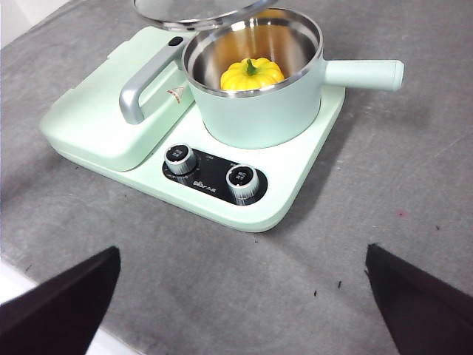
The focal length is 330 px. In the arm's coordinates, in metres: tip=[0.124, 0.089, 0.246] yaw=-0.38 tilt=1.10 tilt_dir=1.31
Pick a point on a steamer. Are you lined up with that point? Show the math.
Steamer: pixel (258, 96)
Spot straight below the gripper: below the image
Offset right in the image ≈ -0.005 m
Offset up in the image ≈ 0.220 m
Image right, in the arm's axes = (cos(yaw), sin(yaw)) = (cos(-0.38), sin(-0.38)) = (0.929, -0.371)
Image up, in the arm's axes = (-sin(yaw), cos(yaw)) = (0.371, 0.929)
Move = offset right · image right + offset up · image up = -0.005 · (0.929, -0.371) + 0.220 · (0.371, 0.929) = (0.077, 0.206) m
New position = tip + move = (0.124, 0.089) + (0.077, 0.206) = (0.201, 0.295) m
Distance to move = √(0.077² + 0.206²) = 0.220 m
Lined up (within 0.02 m)? 0.220 ≥ 0.02, so no
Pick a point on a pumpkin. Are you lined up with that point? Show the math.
Pumpkin: pixel (252, 74)
Spot straight below the gripper: below the image
Offset right in the image ≈ -0.013 m
Offset up in the image ≈ 0.290 m
Image right, in the arm's axes = (cos(yaw), sin(yaw)) = (cos(-0.38), sin(-0.38)) = (0.929, -0.371)
Image up, in the arm's axes = (-sin(yaw), cos(yaw)) = (0.371, 0.929)
Move = offset right · image right + offset up · image up = -0.013 · (0.929, -0.371) + 0.290 · (0.371, 0.929) = (0.096, 0.274) m
New position = tip + move = (0.124, 0.089) + (0.096, 0.274) = (0.220, 0.363) m
Distance to move = √(0.096² + 0.274²) = 0.290 m
Lined up (within 0.02 m)? 0.290 ≥ 0.02, so no
